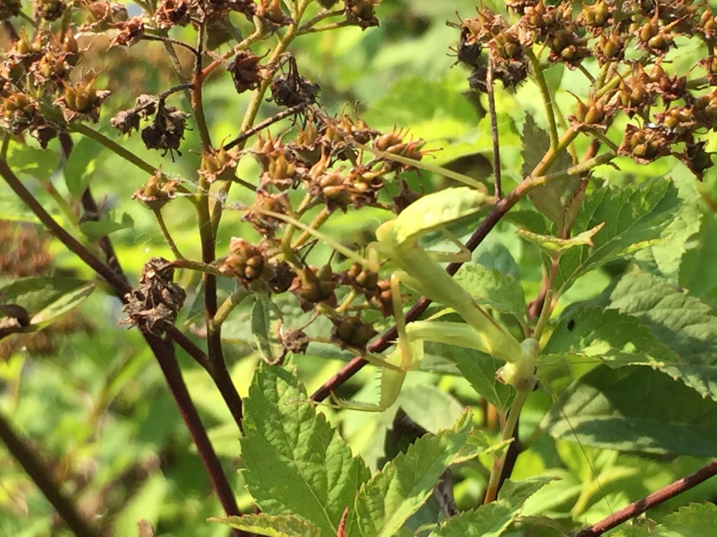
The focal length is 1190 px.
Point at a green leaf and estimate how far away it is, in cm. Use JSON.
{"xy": [604, 340], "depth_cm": 16.5}
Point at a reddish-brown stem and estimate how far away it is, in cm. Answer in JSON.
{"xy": [494, 129], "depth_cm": 16.8}
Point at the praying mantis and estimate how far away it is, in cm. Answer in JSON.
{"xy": [437, 291], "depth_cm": 17.1}
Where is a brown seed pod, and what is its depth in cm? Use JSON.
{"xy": [154, 298], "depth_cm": 15.7}
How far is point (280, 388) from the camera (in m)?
0.154
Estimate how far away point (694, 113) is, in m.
0.164
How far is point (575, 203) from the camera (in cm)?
17.3
